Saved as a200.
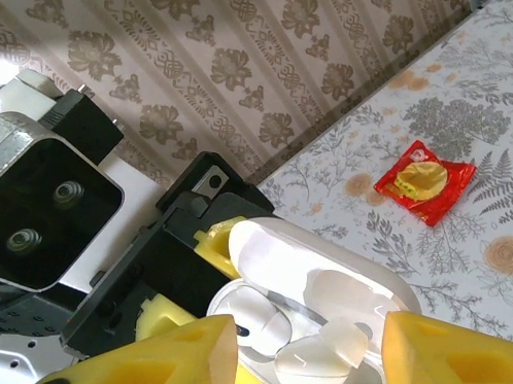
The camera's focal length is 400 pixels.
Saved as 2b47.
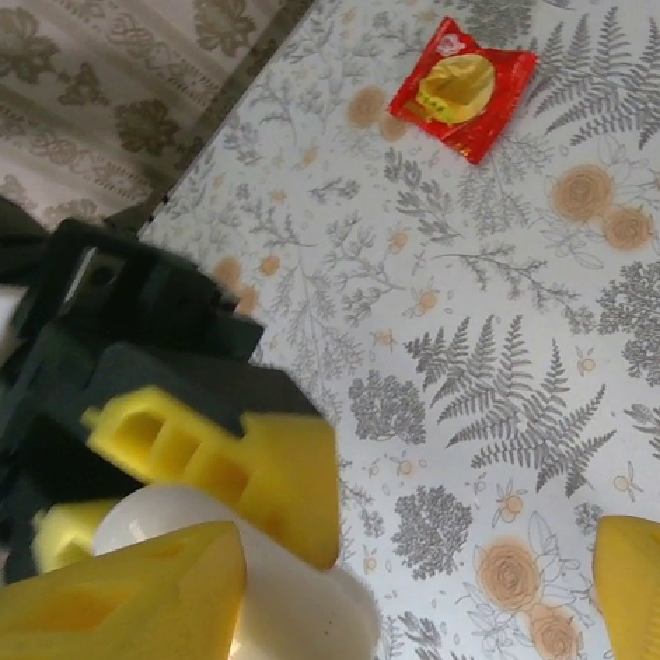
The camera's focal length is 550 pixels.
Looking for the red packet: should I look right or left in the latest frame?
right
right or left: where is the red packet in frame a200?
right
